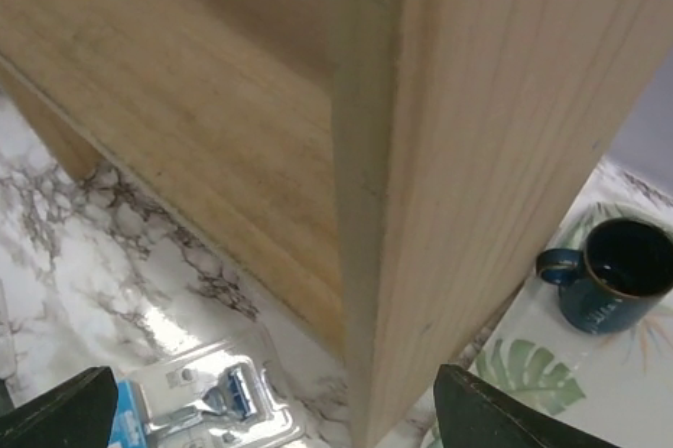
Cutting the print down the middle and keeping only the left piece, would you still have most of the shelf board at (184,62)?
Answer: Yes
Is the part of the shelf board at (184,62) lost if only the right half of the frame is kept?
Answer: Yes
